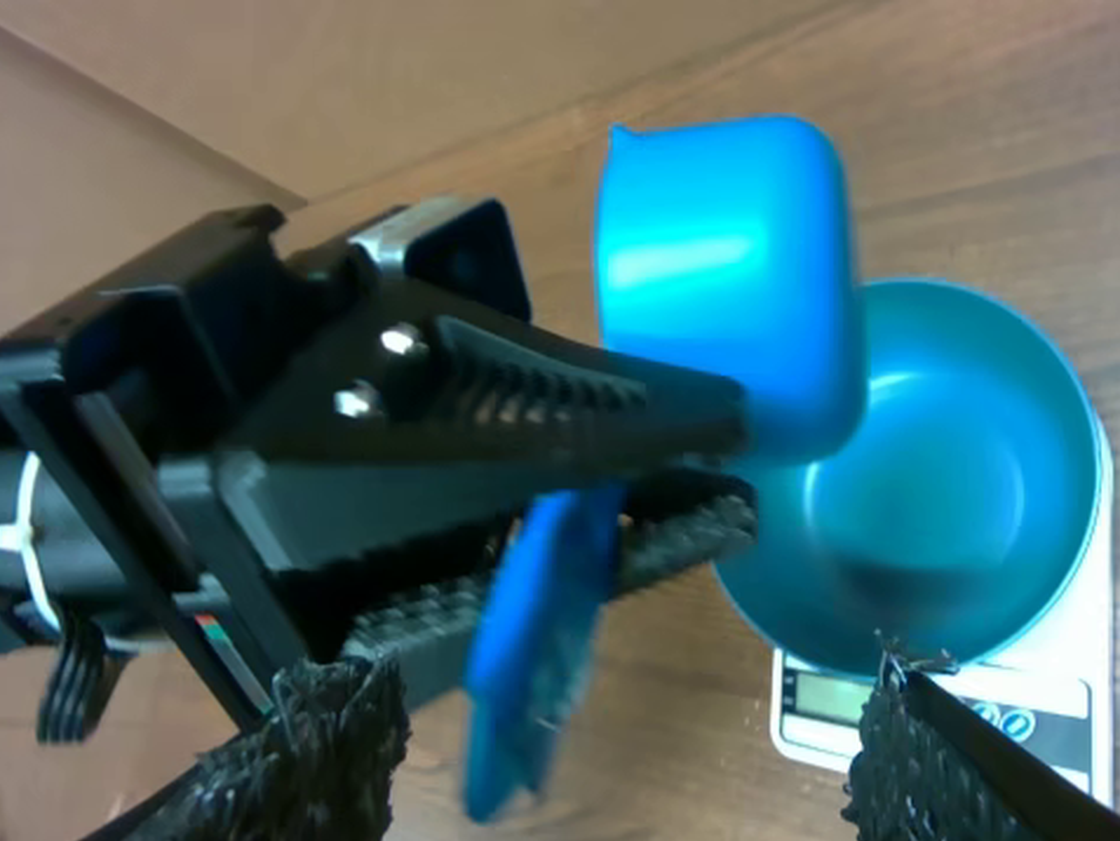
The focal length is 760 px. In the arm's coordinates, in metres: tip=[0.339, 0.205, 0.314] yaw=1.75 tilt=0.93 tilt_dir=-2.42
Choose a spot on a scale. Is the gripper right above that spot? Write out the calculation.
Scale: pixel (1038, 684)
Going straight down, the gripper lands at: (1033, 685)
Offset right in the picture ≈ 0.002 m
Offset up in the picture ≈ 0.001 m
Picture right, in the arm's axes = (cos(yaw), sin(yaw)) = (cos(1.75), sin(1.75)) = (-0.178, 0.984)
Picture up, in the arm's axes = (-sin(yaw), cos(yaw)) = (-0.984, -0.178)
Move = offset right × picture right + offset up × picture up = 0.002 × (-0.178, 0.984) + 0.001 × (-0.984, -0.178) = (-0.001, 0.002) m
New position = tip + move = (0.339, 0.205) + (-0.001, 0.002) = (0.338, 0.207) m
Length of the move = √((-0.001)² + 0.002²) = 0.002 m
Lined up (within 0.02 m)? 0.002 < 0.02, so yes
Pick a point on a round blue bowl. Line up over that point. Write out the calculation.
Round blue bowl: pixel (930, 527)
Going straight down, the gripper lands at: (1033, 685)
Offset right in the picture ≈ -0.032 m
Offset up in the picture ≈ 0.071 m
Picture right, in the arm's axes = (cos(yaw), sin(yaw)) = (cos(1.75), sin(1.75)) = (-0.178, 0.984)
Picture up, in the arm's axes = (-sin(yaw), cos(yaw)) = (-0.984, -0.178)
Move = offset right × picture right + offset up × picture up = -0.032 × (-0.178, 0.984) + 0.071 × (-0.984, -0.178) = (-0.064, -0.044) m
New position = tip + move = (0.339, 0.205) + (-0.064, -0.044) = (0.275, 0.161) m
Length of the move = √((-0.064)² + (-0.044)²) = 0.078 m
Lined up before the move (within 0.02 m)? 0.078 ≥ 0.02, so no
